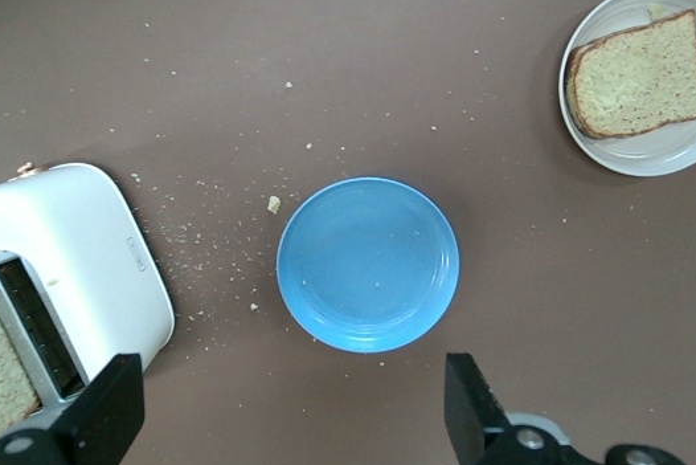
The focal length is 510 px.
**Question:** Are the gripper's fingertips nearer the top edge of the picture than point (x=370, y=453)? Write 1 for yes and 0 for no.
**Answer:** 1.

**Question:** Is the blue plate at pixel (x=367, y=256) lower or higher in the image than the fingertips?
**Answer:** The blue plate at pixel (x=367, y=256) is higher in the image.

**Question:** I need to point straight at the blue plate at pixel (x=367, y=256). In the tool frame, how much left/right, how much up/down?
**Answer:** The sideways and vertical offset from the gripper's axis to the blue plate at pixel (x=367, y=256) is 52 mm right and 69 mm down.

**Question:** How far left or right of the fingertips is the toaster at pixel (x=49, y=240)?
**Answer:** For the toaster at pixel (x=49, y=240): 218 mm left.

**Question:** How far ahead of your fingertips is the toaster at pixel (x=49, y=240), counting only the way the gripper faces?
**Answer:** 250 mm ahead.

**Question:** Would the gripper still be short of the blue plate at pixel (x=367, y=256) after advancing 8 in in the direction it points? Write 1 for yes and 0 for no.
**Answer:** 1

